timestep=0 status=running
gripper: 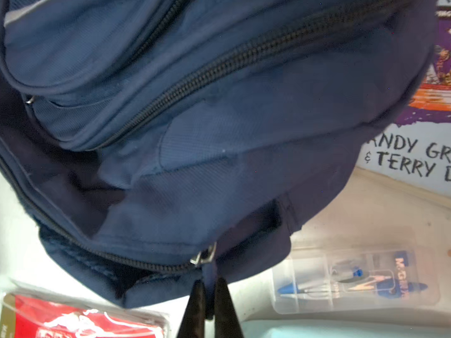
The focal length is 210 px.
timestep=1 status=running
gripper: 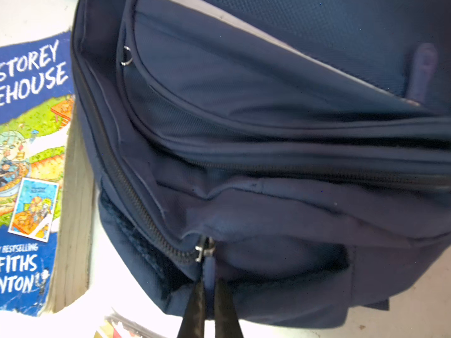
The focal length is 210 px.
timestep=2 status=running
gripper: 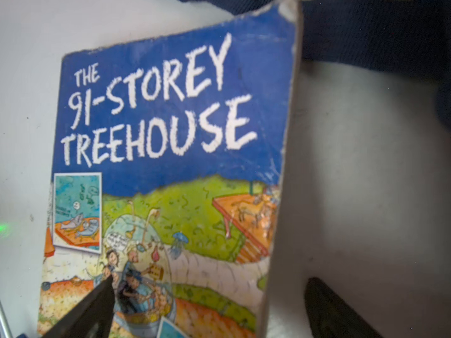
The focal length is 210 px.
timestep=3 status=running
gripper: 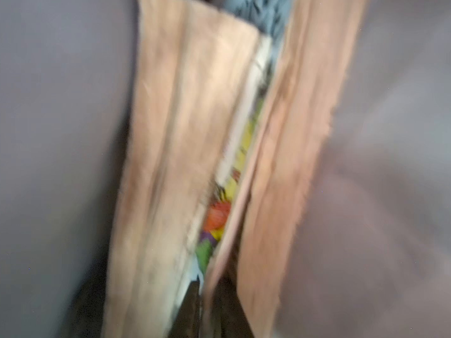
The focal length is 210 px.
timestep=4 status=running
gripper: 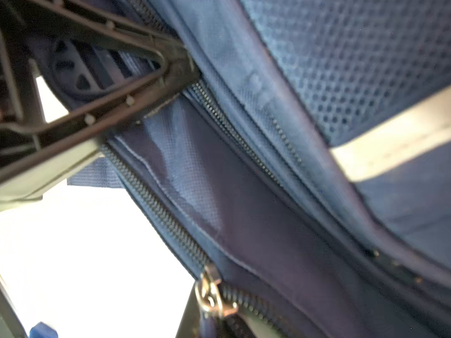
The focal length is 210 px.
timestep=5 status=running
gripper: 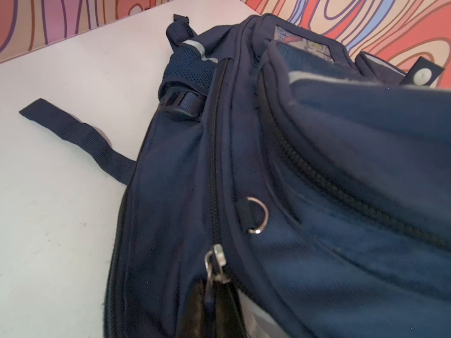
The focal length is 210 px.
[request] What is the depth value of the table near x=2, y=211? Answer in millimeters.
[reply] 153
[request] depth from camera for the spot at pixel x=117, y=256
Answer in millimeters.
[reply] 147
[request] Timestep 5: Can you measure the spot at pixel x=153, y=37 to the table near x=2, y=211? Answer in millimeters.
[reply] 265
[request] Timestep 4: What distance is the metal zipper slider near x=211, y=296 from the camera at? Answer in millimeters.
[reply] 71
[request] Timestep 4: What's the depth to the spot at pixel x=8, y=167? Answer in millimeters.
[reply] 53
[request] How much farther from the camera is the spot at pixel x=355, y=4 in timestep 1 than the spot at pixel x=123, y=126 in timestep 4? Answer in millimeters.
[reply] 48
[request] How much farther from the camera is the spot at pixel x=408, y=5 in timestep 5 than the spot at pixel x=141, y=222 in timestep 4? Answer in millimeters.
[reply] 191
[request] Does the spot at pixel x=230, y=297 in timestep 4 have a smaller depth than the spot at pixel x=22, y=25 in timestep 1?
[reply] Yes.
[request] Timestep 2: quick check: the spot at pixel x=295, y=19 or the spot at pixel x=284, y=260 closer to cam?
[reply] spot at pixel x=295, y=19
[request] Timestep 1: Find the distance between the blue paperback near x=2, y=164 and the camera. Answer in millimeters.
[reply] 159
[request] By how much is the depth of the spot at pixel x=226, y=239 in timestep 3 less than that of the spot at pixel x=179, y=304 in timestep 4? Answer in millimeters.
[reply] 62
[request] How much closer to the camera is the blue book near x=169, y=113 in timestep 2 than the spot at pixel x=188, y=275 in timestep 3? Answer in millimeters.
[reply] 22
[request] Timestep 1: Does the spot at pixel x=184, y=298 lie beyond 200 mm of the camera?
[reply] No.
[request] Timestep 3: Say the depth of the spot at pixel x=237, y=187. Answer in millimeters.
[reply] 97
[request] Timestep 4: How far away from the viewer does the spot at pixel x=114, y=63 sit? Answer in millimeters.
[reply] 78
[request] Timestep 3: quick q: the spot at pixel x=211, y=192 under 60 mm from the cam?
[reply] No.
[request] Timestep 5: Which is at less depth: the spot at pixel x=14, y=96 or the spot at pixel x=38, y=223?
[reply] spot at pixel x=38, y=223
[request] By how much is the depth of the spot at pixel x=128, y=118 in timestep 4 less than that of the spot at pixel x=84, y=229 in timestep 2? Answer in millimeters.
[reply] 29
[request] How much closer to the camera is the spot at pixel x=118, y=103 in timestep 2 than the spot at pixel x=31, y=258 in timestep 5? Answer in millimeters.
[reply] 50
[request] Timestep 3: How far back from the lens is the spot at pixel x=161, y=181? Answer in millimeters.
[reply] 107
